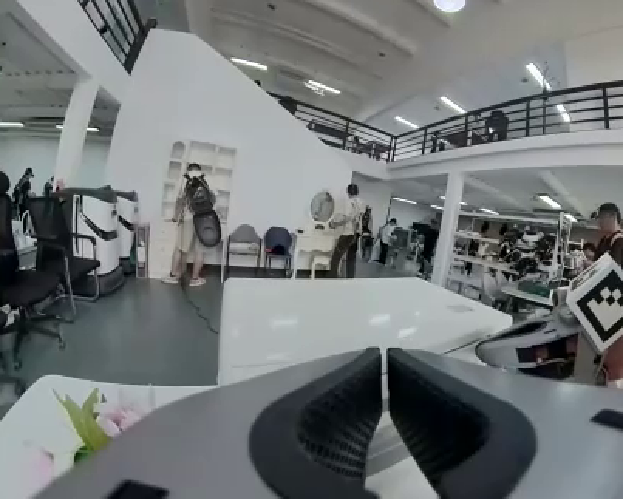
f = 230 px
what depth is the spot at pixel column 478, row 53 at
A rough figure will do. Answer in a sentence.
From where the picture was taken, the spot at pixel column 478, row 53 is about 307cm away.
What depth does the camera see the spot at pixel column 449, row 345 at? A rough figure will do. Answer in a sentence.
The range from the camera to the spot at pixel column 449, row 345 is 24cm.
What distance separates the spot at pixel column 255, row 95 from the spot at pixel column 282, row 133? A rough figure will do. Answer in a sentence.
Going straight from the spot at pixel column 255, row 95 to the spot at pixel column 282, row 133 covers 73cm.
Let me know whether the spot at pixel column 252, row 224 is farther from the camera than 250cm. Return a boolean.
true
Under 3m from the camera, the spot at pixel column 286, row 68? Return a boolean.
false
